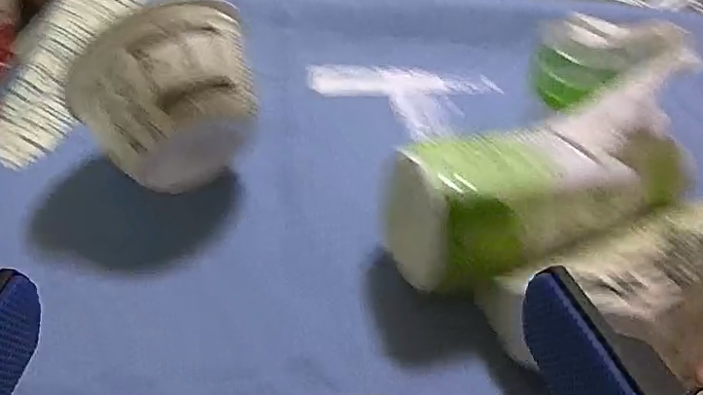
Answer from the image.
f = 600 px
Is a small leftward camera yaw a good way to centre the white paper cup at pixel (162, 85)?
Answer:
Yes
Scanning the photo from its left edge to its right, does the centre come before or after the blue cloth at pixel (211, 326)?
Answer:
After
